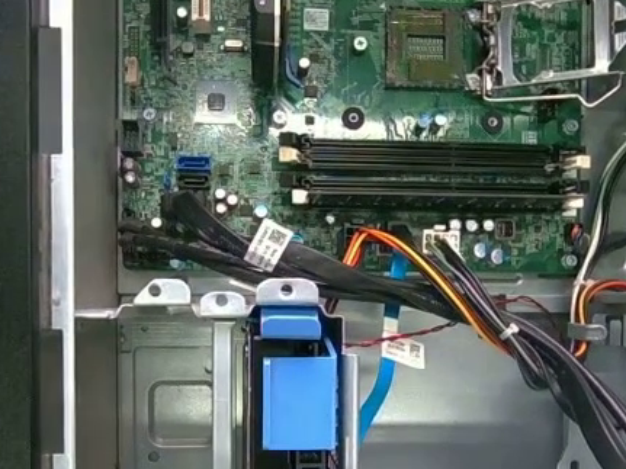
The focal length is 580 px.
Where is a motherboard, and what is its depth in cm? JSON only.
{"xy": [302, 93], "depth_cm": 30.0}
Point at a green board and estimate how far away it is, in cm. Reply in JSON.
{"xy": [336, 13], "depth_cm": 30.0}
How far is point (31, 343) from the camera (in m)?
0.141
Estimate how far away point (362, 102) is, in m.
0.302
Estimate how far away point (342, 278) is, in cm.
23.7
